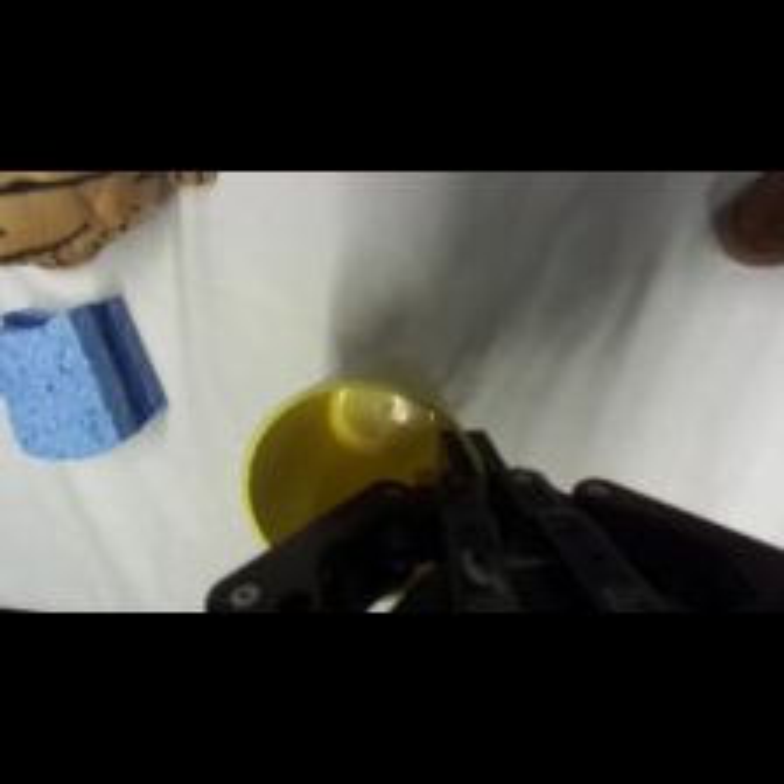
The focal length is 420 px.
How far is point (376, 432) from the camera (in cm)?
21.2
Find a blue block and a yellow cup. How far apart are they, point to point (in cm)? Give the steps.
Blue block: at (75, 376), depth ≈ 20.7 cm
Yellow cup: at (337, 460), depth ≈ 19.8 cm
Gap in the image plane ≈ 13.5 cm
Depth gap = 20.7 - 19.8 = 0.9 cm
Straight-line distance = √(gap in the image plane² + depth gap²) = √(13.5² + 0.9²) = 13.5 cm
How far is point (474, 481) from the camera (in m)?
0.112
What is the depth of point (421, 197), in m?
0.203
